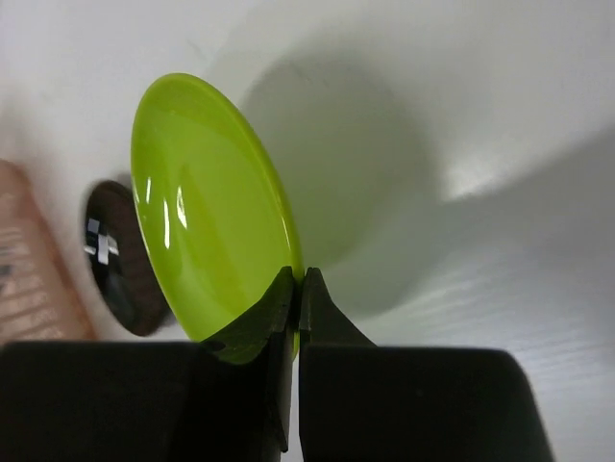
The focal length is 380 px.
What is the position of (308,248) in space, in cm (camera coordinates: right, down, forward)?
(-0.4, 1.2, 22.4)

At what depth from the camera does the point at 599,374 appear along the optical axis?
5.82 inches

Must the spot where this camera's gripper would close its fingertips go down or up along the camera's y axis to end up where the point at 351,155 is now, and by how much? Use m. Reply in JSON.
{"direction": "up", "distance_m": 0.056}

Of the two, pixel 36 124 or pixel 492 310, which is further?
pixel 36 124

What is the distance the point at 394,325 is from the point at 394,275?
28 mm

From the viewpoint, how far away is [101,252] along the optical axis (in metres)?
0.375

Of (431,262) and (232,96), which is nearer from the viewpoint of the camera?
(431,262)

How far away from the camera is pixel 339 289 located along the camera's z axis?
0.711 feet

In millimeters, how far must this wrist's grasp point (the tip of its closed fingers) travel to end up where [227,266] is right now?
73

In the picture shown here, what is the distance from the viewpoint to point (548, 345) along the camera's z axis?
6.17 inches

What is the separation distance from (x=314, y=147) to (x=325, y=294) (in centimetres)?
11.3

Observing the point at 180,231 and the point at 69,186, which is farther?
the point at 69,186

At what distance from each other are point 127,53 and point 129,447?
0.335 m

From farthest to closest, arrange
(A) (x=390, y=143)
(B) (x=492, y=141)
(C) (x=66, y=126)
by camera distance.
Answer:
(C) (x=66, y=126)
(A) (x=390, y=143)
(B) (x=492, y=141)

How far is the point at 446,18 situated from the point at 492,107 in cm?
4.1

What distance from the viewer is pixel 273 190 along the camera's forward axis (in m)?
0.131

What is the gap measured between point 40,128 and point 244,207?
1.264 feet

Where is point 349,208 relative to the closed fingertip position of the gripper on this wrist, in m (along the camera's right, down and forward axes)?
(0.023, -0.030, 0.051)

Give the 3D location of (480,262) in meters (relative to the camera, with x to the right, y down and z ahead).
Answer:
(0.073, 0.015, 0.166)

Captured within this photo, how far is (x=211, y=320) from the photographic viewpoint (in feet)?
0.723

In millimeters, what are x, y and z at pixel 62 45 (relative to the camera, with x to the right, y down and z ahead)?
(-240, -173, 353)

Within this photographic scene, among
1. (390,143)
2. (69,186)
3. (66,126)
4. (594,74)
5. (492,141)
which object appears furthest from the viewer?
(69,186)

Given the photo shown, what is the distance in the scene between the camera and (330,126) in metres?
0.196

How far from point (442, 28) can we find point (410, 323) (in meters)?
0.137

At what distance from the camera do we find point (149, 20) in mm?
267

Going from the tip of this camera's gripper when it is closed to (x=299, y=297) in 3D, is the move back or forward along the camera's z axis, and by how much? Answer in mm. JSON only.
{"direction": "back", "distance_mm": 31}

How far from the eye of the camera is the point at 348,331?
0.275ft
